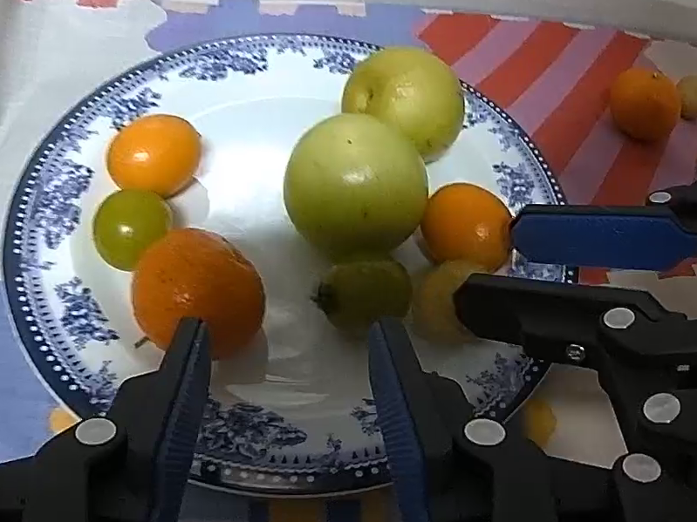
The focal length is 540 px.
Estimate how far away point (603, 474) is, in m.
0.07
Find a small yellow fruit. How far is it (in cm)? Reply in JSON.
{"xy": [440, 297], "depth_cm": 16.1}
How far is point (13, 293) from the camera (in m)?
0.16
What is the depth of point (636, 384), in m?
0.08
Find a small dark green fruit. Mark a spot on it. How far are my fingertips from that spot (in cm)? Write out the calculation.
Where the fingertips would meet: pixel (288, 336), depth: about 13.1 cm
Small dark green fruit: pixel (366, 293), depth: about 15.6 cm
Forward = object depth - fingertip depth = 15.6 - 13.1 = 2.5 cm
Right of the fingertips: about 2.3 cm
Down from the fingertips: about -0.6 cm
Straight-line distance = sqrt(forward^2 + right^2 + down^2) = sqrt(2.5^2 + 2.3^2 + (-0.6)^2) = 3.4 cm
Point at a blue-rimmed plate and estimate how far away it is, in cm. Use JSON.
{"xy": [270, 432], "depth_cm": 14.1}
